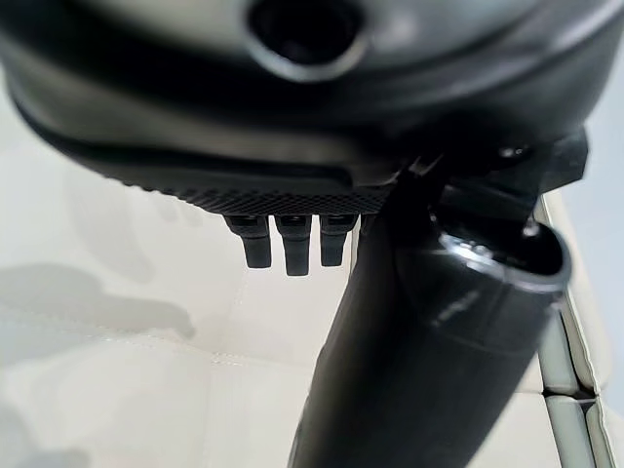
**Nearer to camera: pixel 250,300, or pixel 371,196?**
Pixel 371,196

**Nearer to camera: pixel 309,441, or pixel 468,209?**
Pixel 468,209

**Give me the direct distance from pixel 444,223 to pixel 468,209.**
Roughly 6 millimetres

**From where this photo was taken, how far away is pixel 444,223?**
Roughly 64 millimetres

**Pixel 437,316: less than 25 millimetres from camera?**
No

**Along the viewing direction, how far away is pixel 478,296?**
Roughly 59 millimetres

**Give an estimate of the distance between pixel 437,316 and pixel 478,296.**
Roughly 9 millimetres

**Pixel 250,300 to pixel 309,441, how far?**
Roughly 236 millimetres

